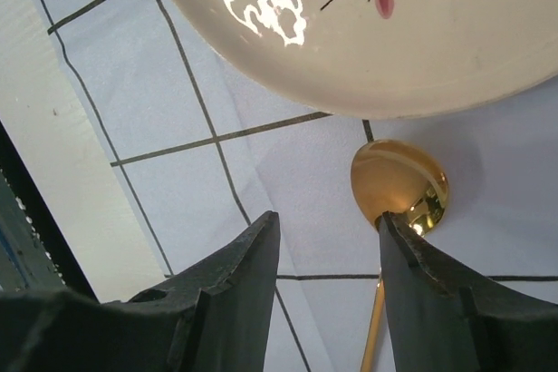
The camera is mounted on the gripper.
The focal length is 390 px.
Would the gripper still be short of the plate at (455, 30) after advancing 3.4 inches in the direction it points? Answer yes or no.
no

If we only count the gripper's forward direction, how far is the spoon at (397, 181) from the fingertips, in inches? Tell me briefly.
The axial distance from the jaws to the spoon at (397, 181) is 0.3 inches.

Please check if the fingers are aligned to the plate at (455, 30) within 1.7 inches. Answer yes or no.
no

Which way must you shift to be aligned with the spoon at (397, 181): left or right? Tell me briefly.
Relative to my fingers, the spoon at (397, 181) is on my right.

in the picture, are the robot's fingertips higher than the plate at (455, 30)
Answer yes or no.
No.

